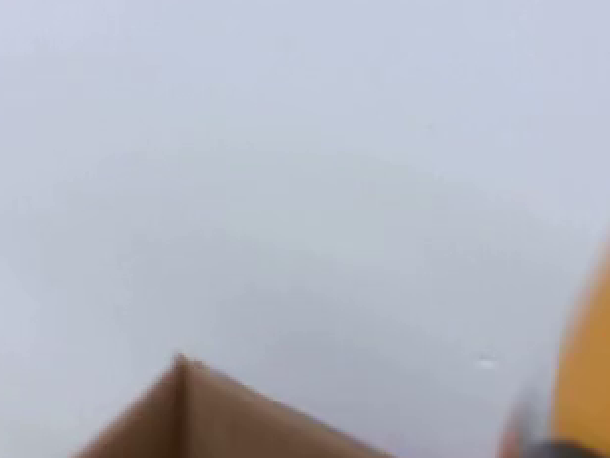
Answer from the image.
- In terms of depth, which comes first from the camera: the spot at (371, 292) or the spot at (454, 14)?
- The spot at (454, 14).
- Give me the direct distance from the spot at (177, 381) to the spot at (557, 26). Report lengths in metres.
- Approx. 0.153 meters.
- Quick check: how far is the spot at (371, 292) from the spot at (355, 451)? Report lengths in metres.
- Approx. 0.047 meters.
